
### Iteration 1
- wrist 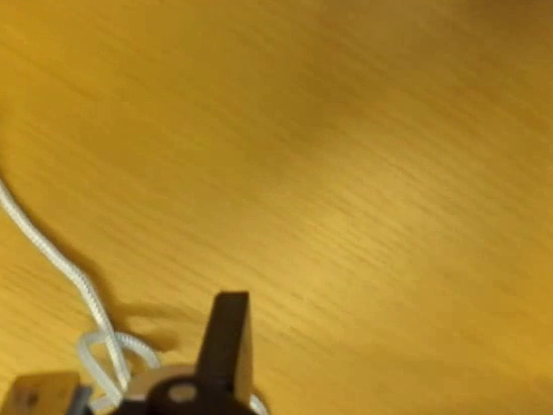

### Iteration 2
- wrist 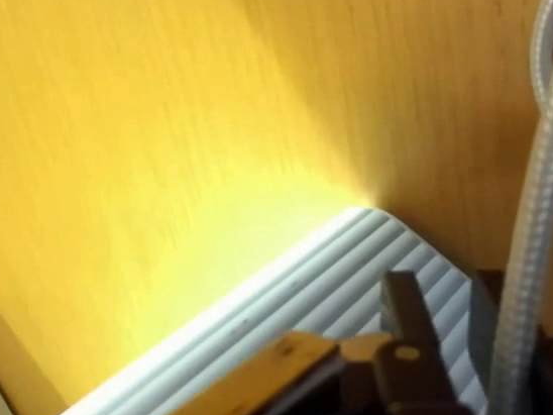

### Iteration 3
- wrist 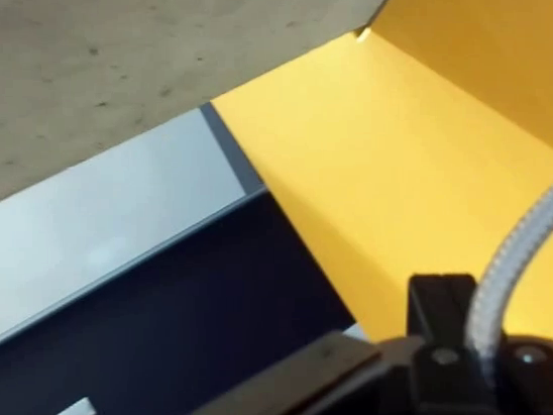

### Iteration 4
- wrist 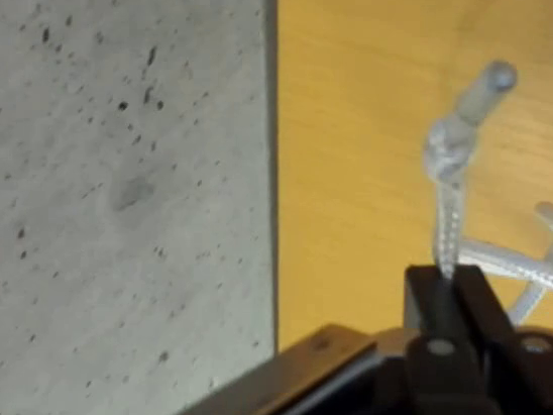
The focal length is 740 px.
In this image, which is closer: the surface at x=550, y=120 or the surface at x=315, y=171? Pretty sure it's the surface at x=550, y=120.
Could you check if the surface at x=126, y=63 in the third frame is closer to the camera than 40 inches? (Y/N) Y
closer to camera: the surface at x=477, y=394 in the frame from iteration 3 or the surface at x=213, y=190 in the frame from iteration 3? the surface at x=477, y=394 in the frame from iteration 3
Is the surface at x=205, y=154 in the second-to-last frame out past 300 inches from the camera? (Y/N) N
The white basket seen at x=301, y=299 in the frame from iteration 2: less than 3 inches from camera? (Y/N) N
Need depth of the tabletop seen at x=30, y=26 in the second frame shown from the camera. The camera is 12.7 inches from the tabletop seen at x=30, y=26 in the second frame shown.
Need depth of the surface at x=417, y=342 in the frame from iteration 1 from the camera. Approximately 14.1 inches.
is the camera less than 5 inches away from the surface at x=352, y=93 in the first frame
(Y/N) N
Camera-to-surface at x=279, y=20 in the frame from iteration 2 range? Somewhere near 9.7 inches.
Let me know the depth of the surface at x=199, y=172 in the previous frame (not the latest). Roughly 123.2 inches.
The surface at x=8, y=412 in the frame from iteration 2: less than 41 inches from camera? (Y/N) Y
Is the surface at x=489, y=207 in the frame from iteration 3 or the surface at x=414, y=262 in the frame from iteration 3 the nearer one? Pretty sure it's the surface at x=489, y=207 in the frame from iteration 3.
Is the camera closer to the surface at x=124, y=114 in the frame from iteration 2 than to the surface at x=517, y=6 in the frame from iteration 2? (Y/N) N
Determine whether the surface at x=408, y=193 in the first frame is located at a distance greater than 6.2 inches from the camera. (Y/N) Y
